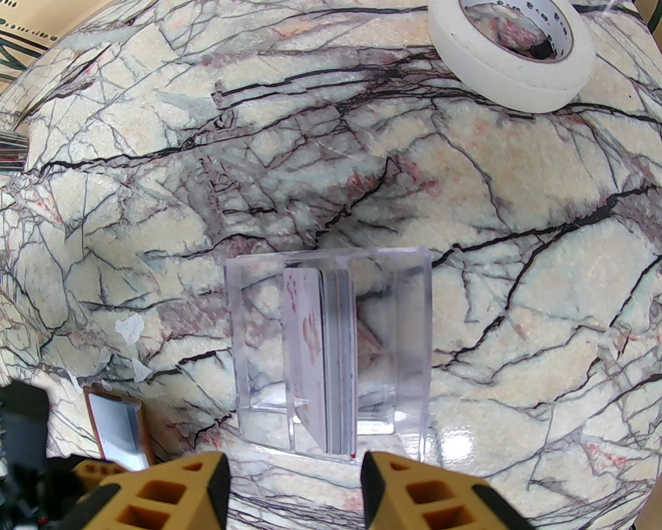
[request] Along the gripper's pointing direction, would the credit cards at (x=332, y=352) lie beyond a 9.8 centimetres advance? True or false?
[reply] false
[request] Which way is the tape roll at (x=512, y=71) from the fingertips, left or right, and how far? Measure in centimetres.
[reply] 11.4 centimetres right
[request] In the left-right direction, how far is the credit cards at (x=332, y=352) from the fingers? Measure in centimetres.
[reply] 1.2 centimetres right
